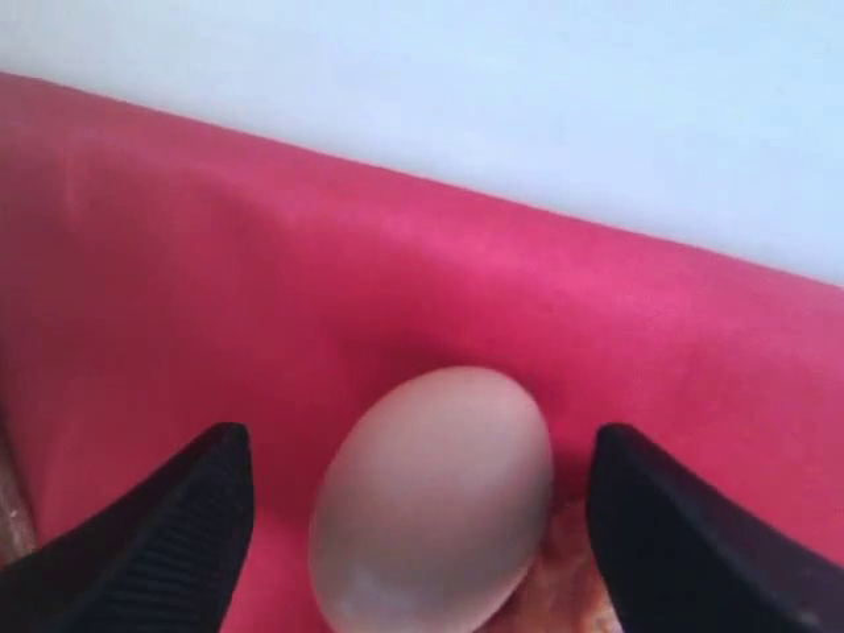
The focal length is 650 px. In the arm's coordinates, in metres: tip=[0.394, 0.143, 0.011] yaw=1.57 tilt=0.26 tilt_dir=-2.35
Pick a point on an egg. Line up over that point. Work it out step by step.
Egg: pixel (433, 495)
Going straight down, the gripper lands at: (427, 473)
Error right in the picture: about 0.003 m
Error up in the picture: about 0.003 m
Picture right, in the arm's axes = (cos(yaw), sin(yaw)) = (cos(1.57), sin(1.57)) = (0.001, 1.000)
Picture up, in the arm's axes = (-sin(yaw), cos(yaw)) = (-1.000, 0.001)
Move = error right * picture right + error up * picture up = 0.003 * (0.001, 1.000) + 0.003 * (-1.000, 0.001) = (-0.003, 0.003) m
Goal = tip + move = (0.394, 0.143) + (-0.003, 0.003) = (0.391, 0.146) m
Distance to move = sqrt((-0.003)^2 + 0.003^2) = 0.004 m
Already lined up (within 0.02 m)? 0.004 < 0.02, so yes
